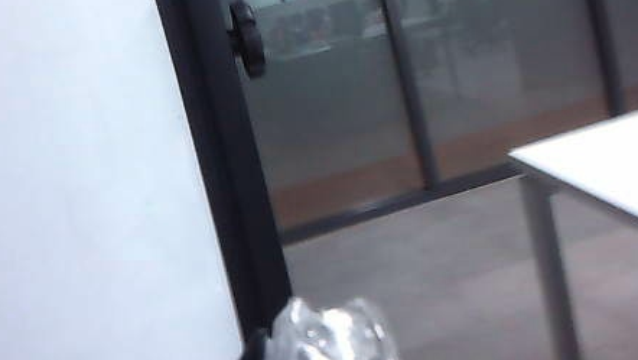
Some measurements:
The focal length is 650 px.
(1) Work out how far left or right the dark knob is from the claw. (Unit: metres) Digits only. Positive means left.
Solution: +0.06
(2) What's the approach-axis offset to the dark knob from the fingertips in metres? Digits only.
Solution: 0.32
